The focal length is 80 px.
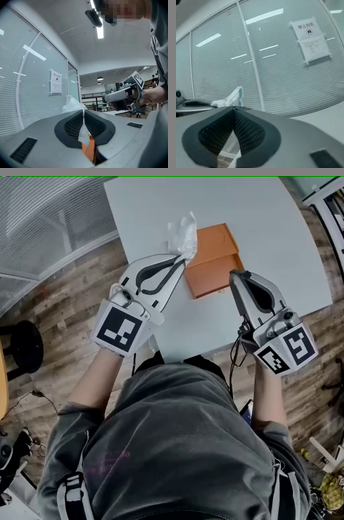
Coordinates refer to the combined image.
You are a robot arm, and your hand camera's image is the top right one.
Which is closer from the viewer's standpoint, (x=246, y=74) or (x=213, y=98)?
(x=246, y=74)

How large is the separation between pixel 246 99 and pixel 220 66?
21.66 inches

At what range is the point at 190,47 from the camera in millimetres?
1027

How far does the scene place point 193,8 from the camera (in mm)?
922

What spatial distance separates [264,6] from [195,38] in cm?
130.8

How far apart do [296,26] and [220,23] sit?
1059 mm

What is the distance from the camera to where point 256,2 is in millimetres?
822

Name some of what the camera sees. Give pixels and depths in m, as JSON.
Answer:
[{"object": "bag", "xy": [231, 97], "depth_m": 0.195}]

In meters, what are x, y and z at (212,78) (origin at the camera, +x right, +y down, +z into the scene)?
(-0.655, -0.051, 1.020)

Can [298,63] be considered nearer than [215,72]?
Yes

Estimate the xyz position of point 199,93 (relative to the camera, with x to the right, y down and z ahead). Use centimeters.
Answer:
(-94.4, 20.9, 108.4)

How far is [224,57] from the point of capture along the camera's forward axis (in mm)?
963

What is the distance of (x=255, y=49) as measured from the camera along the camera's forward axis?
91.0 centimetres

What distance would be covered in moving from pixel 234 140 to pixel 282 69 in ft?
3.26

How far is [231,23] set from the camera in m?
0.90

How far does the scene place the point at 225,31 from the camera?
0.92 meters

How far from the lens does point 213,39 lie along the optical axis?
95.8cm
